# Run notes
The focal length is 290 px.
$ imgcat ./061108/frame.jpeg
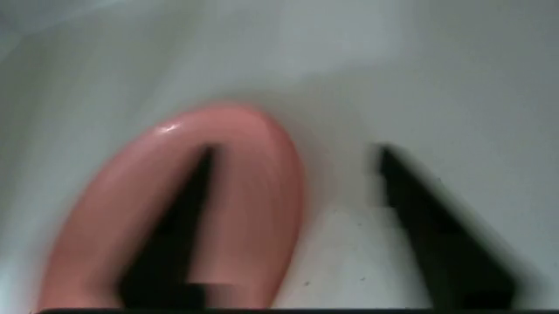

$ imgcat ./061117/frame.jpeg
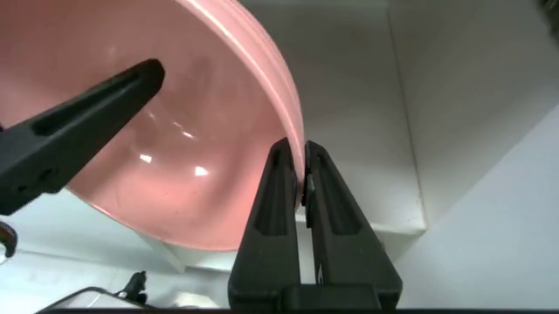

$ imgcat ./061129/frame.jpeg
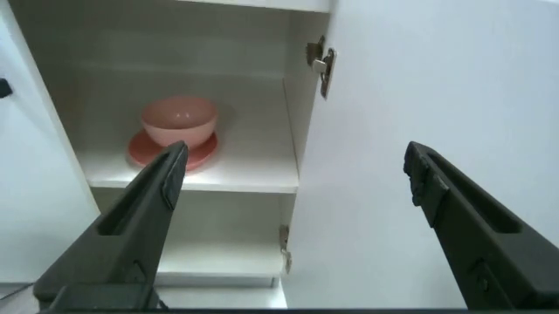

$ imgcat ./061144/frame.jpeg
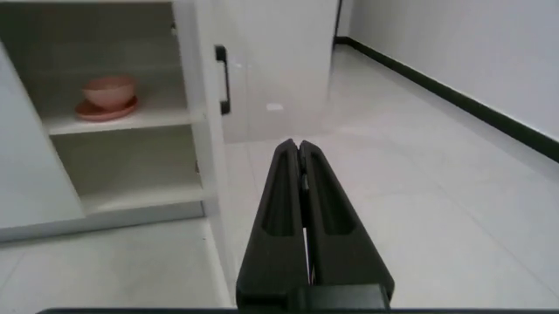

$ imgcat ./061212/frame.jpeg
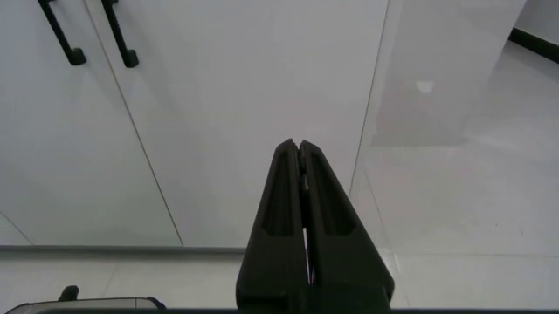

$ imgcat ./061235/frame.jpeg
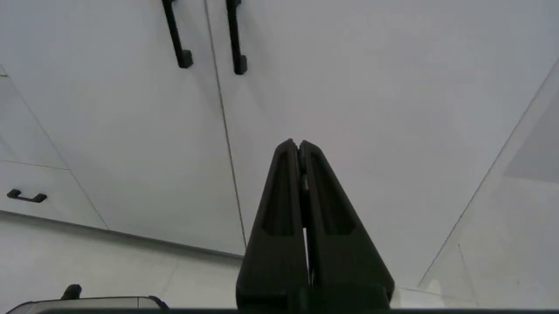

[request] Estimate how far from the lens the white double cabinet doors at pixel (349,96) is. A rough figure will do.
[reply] Somewhere near 36 centimeters.
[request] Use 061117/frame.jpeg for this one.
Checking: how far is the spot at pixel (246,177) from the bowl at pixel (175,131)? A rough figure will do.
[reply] My estimate is 5 centimeters.
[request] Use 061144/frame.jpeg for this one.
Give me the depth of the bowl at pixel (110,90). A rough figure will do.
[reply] Depth: 76 centimeters.
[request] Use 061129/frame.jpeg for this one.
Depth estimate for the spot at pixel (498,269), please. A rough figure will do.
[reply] Somewhere near 7 centimeters.
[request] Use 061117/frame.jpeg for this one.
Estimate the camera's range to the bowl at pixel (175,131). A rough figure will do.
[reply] 17 centimeters from the camera.
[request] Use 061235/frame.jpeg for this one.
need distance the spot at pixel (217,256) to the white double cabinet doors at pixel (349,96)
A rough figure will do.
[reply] roughly 61 centimeters
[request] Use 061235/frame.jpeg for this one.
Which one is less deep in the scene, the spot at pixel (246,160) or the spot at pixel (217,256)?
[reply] I'd say the spot at pixel (246,160).
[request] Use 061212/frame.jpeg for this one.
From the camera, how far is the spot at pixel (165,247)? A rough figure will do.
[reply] The spot at pixel (165,247) sits about 73 centimeters away.
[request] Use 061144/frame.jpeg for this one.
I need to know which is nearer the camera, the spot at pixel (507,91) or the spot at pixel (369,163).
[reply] The spot at pixel (369,163), by the look of it.
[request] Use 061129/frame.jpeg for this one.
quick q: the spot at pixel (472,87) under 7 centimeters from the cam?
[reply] no
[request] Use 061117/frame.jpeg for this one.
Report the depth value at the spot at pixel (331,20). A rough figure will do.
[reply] Depth: 49 centimeters.
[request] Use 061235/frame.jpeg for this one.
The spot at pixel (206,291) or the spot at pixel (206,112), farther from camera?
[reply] That's the spot at pixel (206,291).
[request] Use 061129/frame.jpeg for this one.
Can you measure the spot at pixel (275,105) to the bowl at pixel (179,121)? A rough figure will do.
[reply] It's about 22 centimeters.
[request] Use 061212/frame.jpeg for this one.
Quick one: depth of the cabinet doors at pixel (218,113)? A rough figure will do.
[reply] Roughly 44 centimeters from the viewpoint.
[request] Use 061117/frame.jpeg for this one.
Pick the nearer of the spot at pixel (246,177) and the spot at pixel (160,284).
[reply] I'd say the spot at pixel (246,177).
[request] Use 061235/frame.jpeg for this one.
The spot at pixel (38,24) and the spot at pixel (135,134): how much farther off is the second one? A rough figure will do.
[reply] Around 11 centimeters deeper.
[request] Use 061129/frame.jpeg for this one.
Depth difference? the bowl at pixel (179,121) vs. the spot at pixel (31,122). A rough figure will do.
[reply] Estimated 20 centimeters.
